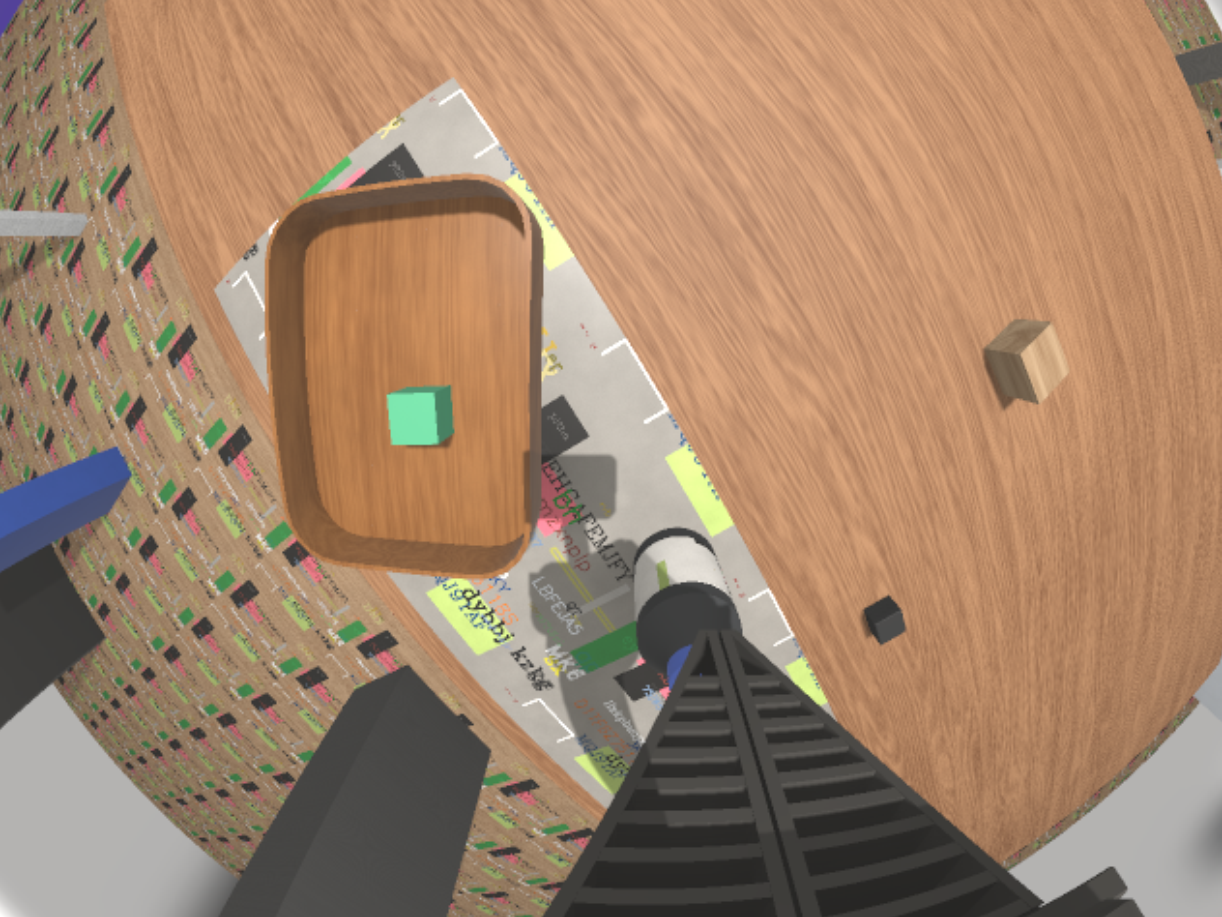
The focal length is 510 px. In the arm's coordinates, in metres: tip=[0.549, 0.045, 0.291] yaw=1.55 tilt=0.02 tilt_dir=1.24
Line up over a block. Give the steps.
Block: at (420, 414)
Spot straight below the gripper: (654, 434)
Offset right in the picture ≈ -0.142 m
Offset up in the picture ≈ 0.017 m
Picture right, in the arm's axes = (cos(yaw), sin(yaw)) = (cos(1.55), sin(1.55)) = (0.021, 1.000)
Picture up, in the arm's axes = (-sin(yaw), cos(yaw)) = (-1.000, 0.021)
Move = offset right · picture right + offset up · picture up = -0.142 · (0.021, 1.000) + 0.017 · (-1.000, 0.021) = (-0.020, -0.142) m
New position = tip + move = (0.549, 0.045) + (-0.020, -0.142) = (0.529, -0.097) m
Length of the move = √((-0.020)² + (-0.142)²) = 0.143 m
Lined up before the move (within 0.02 m)? 0.143 ≥ 0.02, so no
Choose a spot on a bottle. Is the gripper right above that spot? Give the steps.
Bottle: at (677, 596)
Spot straight below the gripper: (654, 434)
Offset right in the picture ≈ 0.010 m
Offset up in the picture ≈ -0.067 m
Picture right, in the arm's axes = (cos(yaw), sin(yaw)) = (cos(1.55), sin(1.55)) = (0.021, 1.000)
Picture up, in the arm's axes = (-sin(yaw), cos(yaw)) = (-1.000, 0.021)
Move = offset right · picture right + offset up · picture up = 0.010 · (0.021, 1.000) + (-0.067) · (-1.000, 0.021) = (0.067, 0.009) m
New position = tip + move = (0.549, 0.045) + (0.067, 0.009) = (0.616, 0.054) m
Length of the move = √(0.067² + 0.009²) = 0.068 m
Lined up (within 0.02 m)? 0.068 ≥ 0.02, so no
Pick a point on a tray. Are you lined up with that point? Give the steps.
Tray: at (403, 324)
Spot straight below the gripper: (654, 434)
Offset right in the picture ≈ -0.166 m
Offset up in the picture ≈ 0.073 m
Picture right, in the arm's axes = (cos(yaw), sin(yaw)) = (cos(1.55), sin(1.55)) = (0.021, 1.000)
Picture up, in the arm's axes = (-sin(yaw), cos(yaw)) = (-1.000, 0.021)
Move = offset right · picture right + offset up · picture up = -0.166 · (0.021, 1.000) + 0.073 · (-1.000, 0.021) = (-0.076, -0.164) m
New position = tip + move = (0.549, 0.045) + (-0.076, -0.164) = (0.473, -0.119) m
Length of the move = √((-0.076)² + (-0.164)²) = 0.181 m
Lined up (within 0.02 m)? 0.181 ≥ 0.02, so no
